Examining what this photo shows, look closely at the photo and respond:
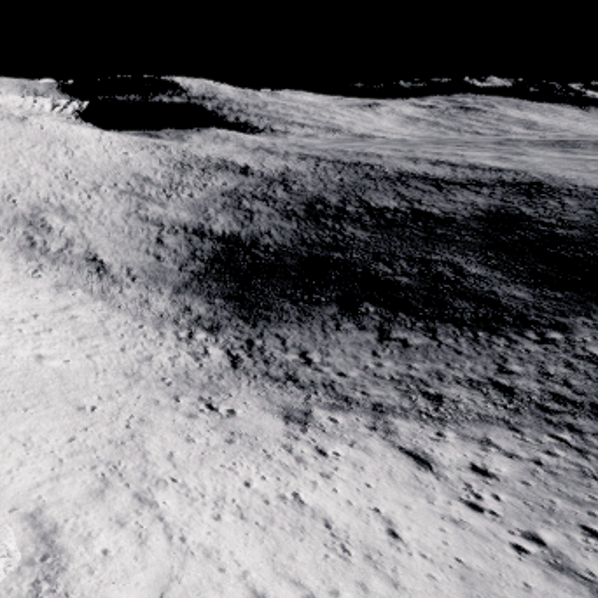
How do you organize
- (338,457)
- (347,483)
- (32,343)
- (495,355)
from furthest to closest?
1. (495,355)
2. (32,343)
3. (338,457)
4. (347,483)

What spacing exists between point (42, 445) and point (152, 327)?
22383 mm

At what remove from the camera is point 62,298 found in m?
43.0

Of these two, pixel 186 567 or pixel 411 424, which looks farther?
pixel 411 424

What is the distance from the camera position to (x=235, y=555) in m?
13.7

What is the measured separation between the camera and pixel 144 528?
1431cm

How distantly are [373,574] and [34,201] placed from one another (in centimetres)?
5729

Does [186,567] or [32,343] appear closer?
[186,567]

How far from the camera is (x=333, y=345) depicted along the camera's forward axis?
1462 inches

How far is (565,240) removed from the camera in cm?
5365

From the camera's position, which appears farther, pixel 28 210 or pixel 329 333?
pixel 28 210

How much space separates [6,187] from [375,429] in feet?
175

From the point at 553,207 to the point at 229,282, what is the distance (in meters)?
39.7

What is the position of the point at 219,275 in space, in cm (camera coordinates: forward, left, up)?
(5269, 765, 251)

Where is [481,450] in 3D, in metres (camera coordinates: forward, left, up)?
(21.94, -6.54, -5.26)

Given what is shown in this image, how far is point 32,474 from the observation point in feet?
53.4

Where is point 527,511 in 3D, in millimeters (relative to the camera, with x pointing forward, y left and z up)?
(17319, -6328, -5761)

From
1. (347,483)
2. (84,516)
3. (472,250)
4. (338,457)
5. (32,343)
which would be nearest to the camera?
(84,516)

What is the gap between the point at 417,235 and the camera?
59.6m

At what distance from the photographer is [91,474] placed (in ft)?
56.3

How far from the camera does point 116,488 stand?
53.9 ft

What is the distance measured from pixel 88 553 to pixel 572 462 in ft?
52.0

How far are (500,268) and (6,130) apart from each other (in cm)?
6628
